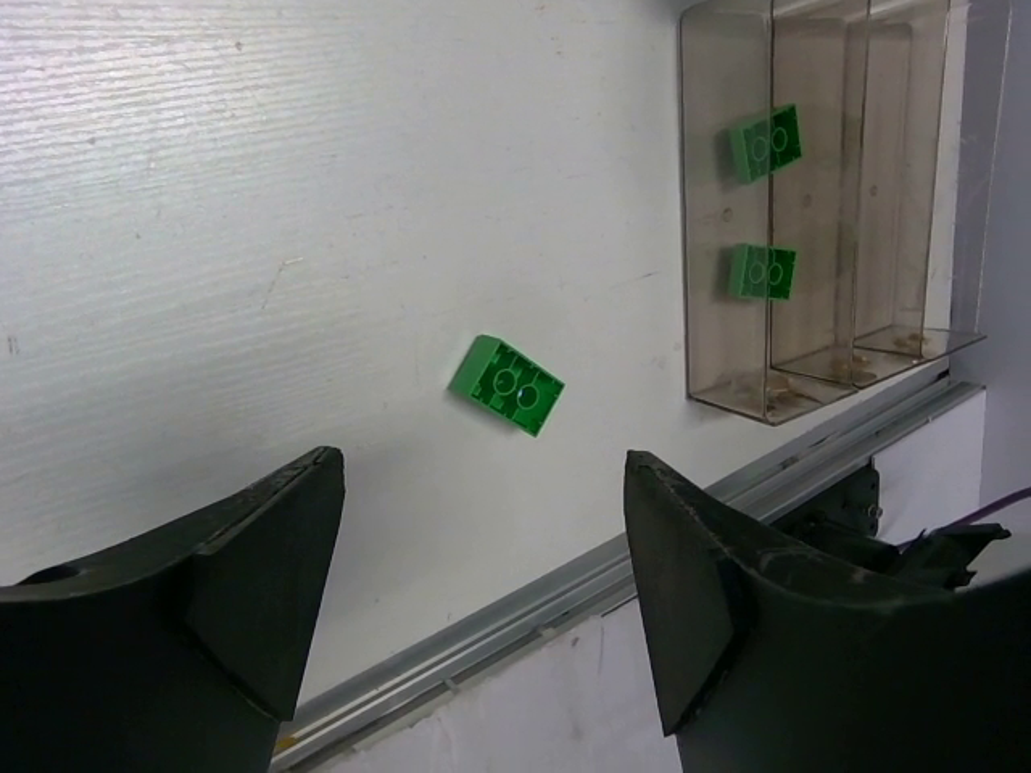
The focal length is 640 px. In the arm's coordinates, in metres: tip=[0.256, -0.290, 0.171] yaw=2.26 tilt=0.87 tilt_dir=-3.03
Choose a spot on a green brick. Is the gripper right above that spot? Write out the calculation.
Green brick: pixel (495, 377)
Spot straight below the gripper: (301, 374)
Gap right in the picture ≈ 0.085 m
Gap up in the picture ≈ -0.005 m
Picture right, in the arm's axes = (cos(yaw), sin(yaw)) = (cos(2.26), sin(2.26)) = (-0.636, 0.772)
Picture up, in the arm's axes = (-sin(yaw), cos(yaw)) = (-0.772, -0.636)
Move = gap right × picture right + gap up × picture up = 0.085 × (-0.636, 0.772) + (-0.005) × (-0.772, -0.636) = (-0.050, 0.069) m
Target = tip + move = (0.256, -0.290) + (-0.050, 0.069) = (0.206, -0.221) m
Length of the move = √((-0.050)² + 0.069²) = 0.085 m
Lined up (within 0.02 m)? 0.085 ≥ 0.02, so no
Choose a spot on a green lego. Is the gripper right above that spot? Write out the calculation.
Green lego: pixel (767, 144)
Spot straight below the gripper: (301, 374)
Gap right in the picture ≈ 0.254 m
Gap up in the picture ≈ 0.117 m
Picture right, in the arm's axes = (cos(yaw), sin(yaw)) = (cos(2.26), sin(2.26)) = (-0.636, 0.772)
Picture up, in the arm's axes = (-sin(yaw), cos(yaw)) = (-0.772, -0.636)
Move = gap right × picture right + gap up × picture up = 0.254 × (-0.636, 0.772) + 0.117 × (-0.772, -0.636) = (-0.252, 0.122) m
Target = tip + move = (0.256, -0.290) + (-0.252, 0.122) = (0.004, -0.168) m
Length of the move = √((-0.252)² + 0.122²) = 0.280 m
Lined up (within 0.02 m)? 0.280 ≥ 0.02, so no
